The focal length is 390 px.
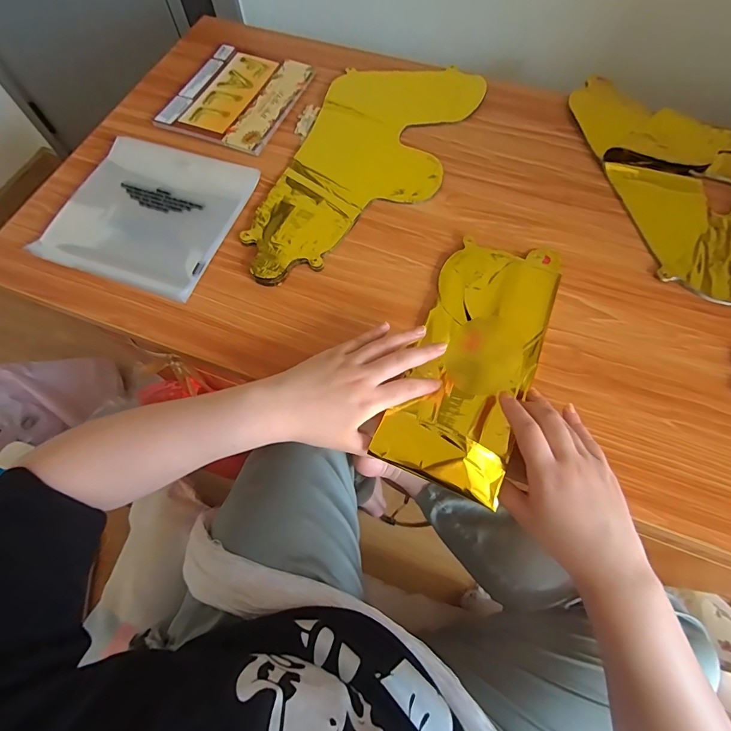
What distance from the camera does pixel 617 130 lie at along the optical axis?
51.5 cm

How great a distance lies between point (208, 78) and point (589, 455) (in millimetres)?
693

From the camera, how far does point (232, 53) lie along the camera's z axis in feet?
1.94

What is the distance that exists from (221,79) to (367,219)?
33.2 cm

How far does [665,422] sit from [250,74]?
696 mm

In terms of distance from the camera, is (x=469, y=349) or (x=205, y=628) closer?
(x=469, y=349)

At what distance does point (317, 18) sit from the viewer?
2.804ft

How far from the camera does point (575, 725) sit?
1.426 feet

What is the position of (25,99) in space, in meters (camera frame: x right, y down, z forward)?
(-1.124, -0.880, 1.291)

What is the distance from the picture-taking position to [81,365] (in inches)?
44.93

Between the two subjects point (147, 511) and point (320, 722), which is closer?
point (320, 722)

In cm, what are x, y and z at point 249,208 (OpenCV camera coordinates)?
(-14.5, -19.6, 48.9)

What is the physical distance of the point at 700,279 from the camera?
0.43m

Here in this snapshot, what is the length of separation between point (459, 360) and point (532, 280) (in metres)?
0.12

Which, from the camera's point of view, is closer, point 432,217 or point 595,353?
point 595,353

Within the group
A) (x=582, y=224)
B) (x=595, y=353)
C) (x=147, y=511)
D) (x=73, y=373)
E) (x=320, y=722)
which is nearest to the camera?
(x=320, y=722)

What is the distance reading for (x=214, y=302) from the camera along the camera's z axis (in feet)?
1.42

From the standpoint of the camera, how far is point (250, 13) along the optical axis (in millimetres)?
803

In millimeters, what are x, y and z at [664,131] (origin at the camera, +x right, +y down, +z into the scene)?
(393, -308, 514)

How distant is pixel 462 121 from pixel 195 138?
0.37 m

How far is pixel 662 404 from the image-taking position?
1.246 ft

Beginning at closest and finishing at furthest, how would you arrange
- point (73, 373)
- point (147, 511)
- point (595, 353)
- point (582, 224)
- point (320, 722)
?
point (320, 722) → point (595, 353) → point (582, 224) → point (147, 511) → point (73, 373)

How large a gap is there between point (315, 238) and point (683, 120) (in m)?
0.52
